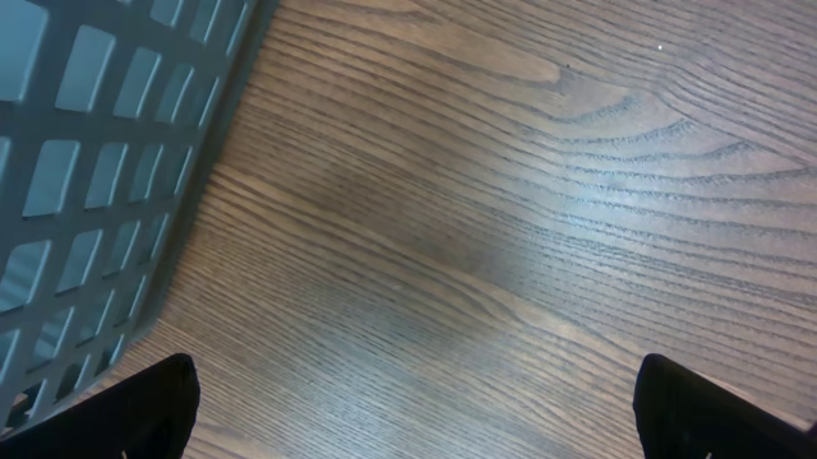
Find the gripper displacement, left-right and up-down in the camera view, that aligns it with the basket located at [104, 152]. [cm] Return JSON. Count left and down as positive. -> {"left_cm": 11.2, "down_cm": -3.2}
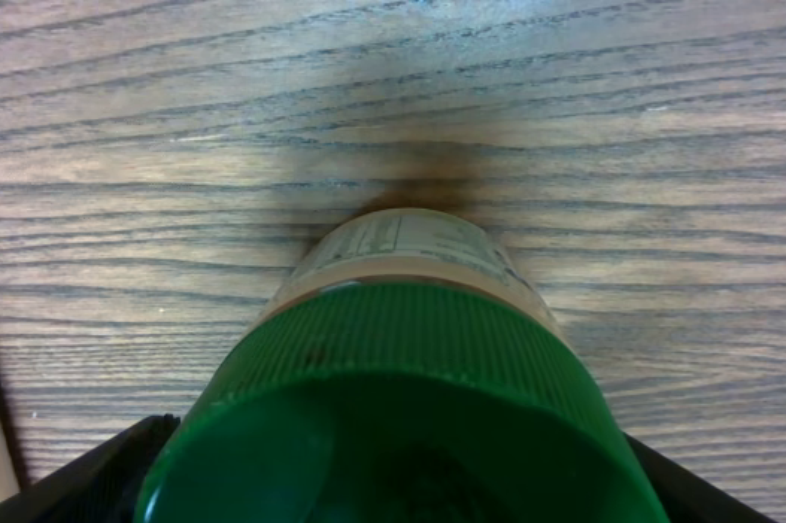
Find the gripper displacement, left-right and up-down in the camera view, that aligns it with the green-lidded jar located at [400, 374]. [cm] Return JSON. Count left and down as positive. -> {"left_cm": -0.3, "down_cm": -3.7}
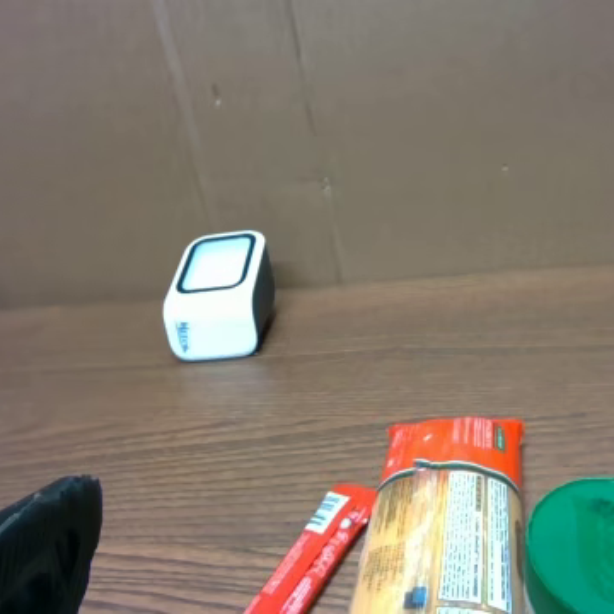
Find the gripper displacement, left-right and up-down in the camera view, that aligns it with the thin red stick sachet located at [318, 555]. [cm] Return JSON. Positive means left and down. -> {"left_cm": 2.7, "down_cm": 17.5}
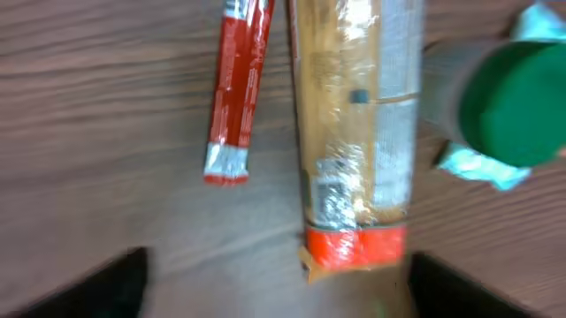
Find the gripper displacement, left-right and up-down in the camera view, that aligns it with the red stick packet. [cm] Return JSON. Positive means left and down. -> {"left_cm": 3.1, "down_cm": -3.4}
